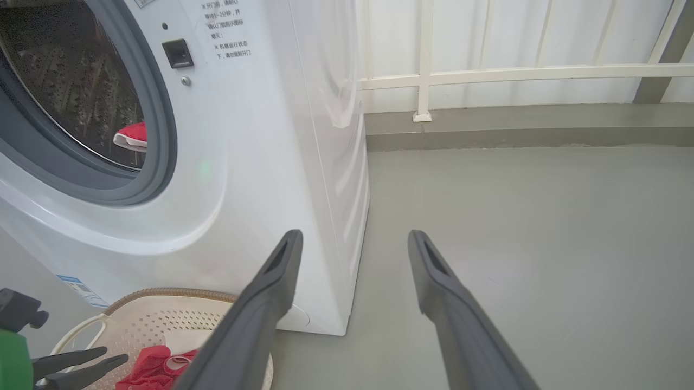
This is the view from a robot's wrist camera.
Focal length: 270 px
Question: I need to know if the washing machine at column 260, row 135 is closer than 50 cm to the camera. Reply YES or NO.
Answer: YES

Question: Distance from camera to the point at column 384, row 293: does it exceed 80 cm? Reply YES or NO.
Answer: NO

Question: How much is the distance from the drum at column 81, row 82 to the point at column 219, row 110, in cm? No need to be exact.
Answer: 52

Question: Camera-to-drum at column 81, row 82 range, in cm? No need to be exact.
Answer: 51

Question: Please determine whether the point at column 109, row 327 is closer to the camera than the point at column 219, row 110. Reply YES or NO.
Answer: NO

